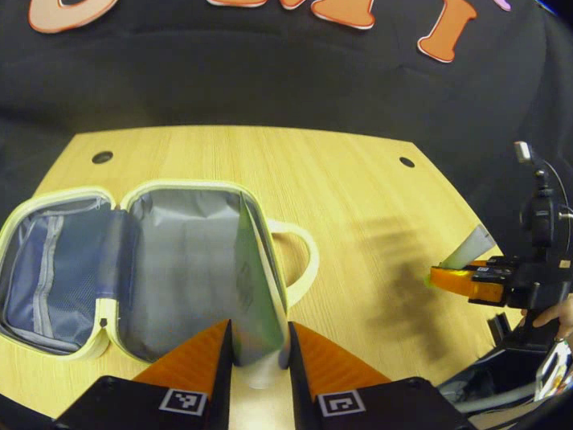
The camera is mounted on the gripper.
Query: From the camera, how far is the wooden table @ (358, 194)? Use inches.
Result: 23.0 inches from the camera.
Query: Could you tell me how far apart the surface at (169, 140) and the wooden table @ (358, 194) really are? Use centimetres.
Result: The distance is about 50.8 centimetres.
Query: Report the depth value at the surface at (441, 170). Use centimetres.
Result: 102.4 centimetres.
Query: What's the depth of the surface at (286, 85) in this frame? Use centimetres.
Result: 57.2 centimetres from the camera.
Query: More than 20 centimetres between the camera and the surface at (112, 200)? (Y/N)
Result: Y
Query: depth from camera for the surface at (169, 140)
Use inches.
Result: I'd estimate 23.8 inches.
